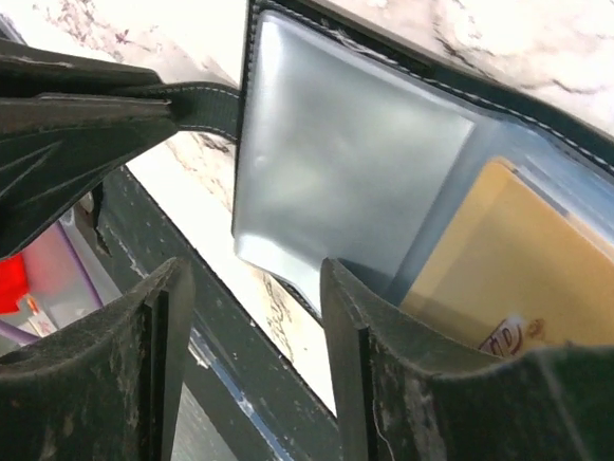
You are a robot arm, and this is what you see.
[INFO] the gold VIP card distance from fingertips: 8 cm
